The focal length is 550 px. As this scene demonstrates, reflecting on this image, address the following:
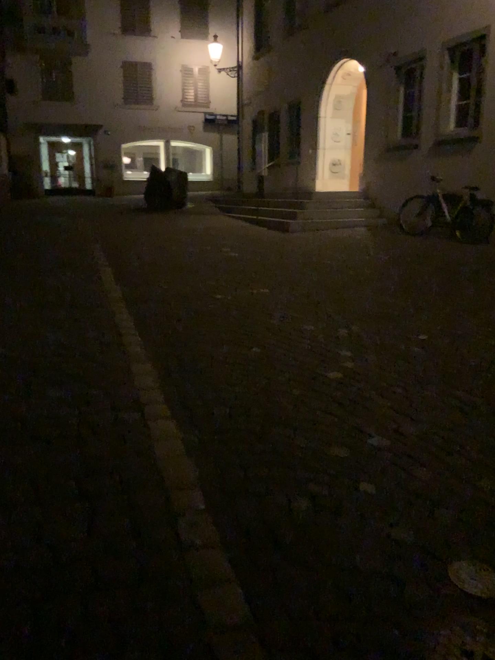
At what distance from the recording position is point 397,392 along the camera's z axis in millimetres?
3289

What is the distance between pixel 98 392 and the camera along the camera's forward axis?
318 cm

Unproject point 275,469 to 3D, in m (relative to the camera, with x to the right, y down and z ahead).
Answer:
(0.13, 0.66, 2.46)

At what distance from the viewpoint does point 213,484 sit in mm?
2359

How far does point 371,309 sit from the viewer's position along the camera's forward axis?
16.3 feet

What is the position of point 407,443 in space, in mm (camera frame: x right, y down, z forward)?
(786, 590, 2686)

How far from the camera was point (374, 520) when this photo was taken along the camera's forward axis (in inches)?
83.5

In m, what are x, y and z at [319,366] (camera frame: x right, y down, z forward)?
(0.49, 0.29, 3.66)

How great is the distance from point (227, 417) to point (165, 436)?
389 millimetres

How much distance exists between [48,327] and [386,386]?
8.56ft

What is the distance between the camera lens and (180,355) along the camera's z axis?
152 inches

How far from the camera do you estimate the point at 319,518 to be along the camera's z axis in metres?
2.13

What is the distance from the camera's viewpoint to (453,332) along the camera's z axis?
4383 millimetres

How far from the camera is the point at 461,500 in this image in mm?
2242

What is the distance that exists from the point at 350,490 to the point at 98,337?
246cm
